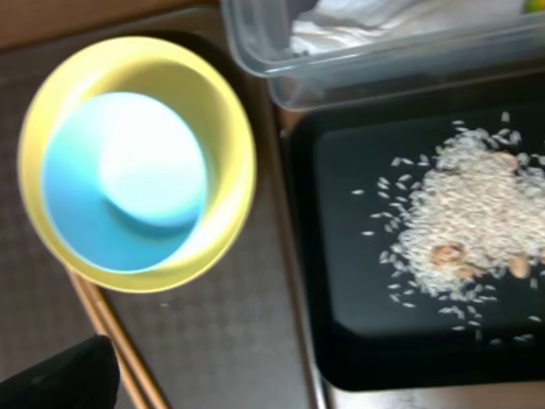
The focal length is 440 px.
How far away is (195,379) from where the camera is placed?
1.170 ft

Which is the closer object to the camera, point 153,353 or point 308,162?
point 308,162

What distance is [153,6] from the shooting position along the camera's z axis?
35.2 centimetres

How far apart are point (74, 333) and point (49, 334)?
2.3cm

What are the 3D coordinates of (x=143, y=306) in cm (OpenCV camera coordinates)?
(-10.1, 8.1, 36.5)

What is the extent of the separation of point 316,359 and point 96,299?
0.19m

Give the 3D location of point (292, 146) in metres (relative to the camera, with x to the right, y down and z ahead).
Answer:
(0.015, -0.041, 0.316)

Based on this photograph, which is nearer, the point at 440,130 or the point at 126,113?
the point at 440,130

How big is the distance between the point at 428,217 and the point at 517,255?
0.07m

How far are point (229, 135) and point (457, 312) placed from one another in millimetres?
208

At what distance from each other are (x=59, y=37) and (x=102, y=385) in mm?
352

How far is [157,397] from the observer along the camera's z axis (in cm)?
36.4

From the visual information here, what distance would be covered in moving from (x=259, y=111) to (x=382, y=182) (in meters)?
0.10

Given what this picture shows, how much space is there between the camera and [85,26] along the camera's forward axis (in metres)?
0.37

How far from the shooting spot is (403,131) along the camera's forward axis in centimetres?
30.4

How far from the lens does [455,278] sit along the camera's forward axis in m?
0.30

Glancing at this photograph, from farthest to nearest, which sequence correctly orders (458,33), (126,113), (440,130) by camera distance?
1. (126,113)
2. (440,130)
3. (458,33)

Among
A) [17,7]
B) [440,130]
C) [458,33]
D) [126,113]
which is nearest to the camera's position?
[458,33]

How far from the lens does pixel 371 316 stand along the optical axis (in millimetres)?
318

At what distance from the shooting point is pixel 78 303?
1.247ft

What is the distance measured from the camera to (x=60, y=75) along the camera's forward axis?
35.1 cm

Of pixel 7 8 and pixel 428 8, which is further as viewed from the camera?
pixel 7 8

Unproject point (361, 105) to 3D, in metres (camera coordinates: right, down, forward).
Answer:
(0.063, -0.070, 0.307)
